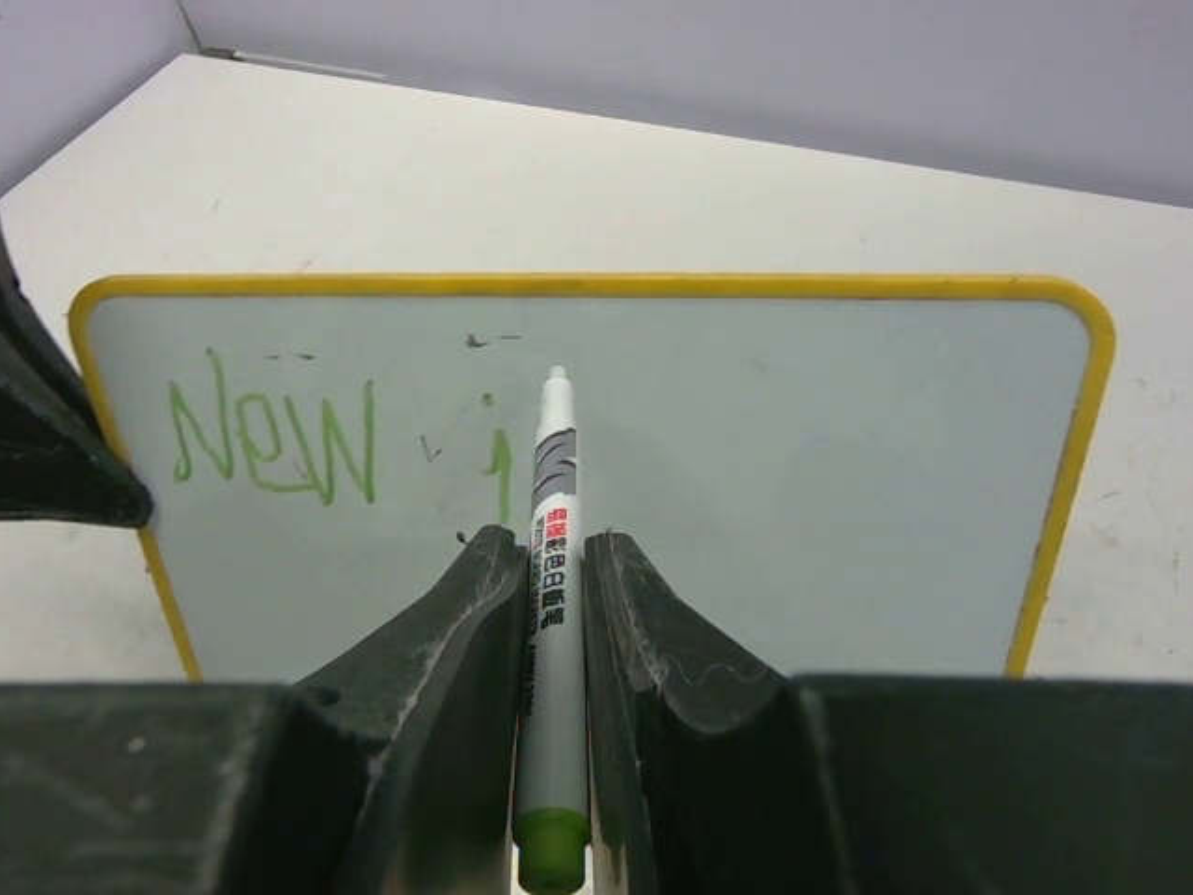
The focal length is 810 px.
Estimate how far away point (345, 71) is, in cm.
75.9
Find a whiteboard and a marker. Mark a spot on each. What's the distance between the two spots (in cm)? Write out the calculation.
Whiteboard: pixel (836, 420), depth: about 23.1 cm
Marker: pixel (550, 828), depth: about 9.3 cm
Offset across the image: about 9.4 cm
Depth offset = 23.1 - 9.3 = 13.8 cm
Distance = sqrt(offset across the image^2 + depth offset^2) = sqrt(9.4^2 + 13.8^2) = 16.7 cm
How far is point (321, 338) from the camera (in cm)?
24.6
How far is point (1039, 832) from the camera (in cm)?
2.9
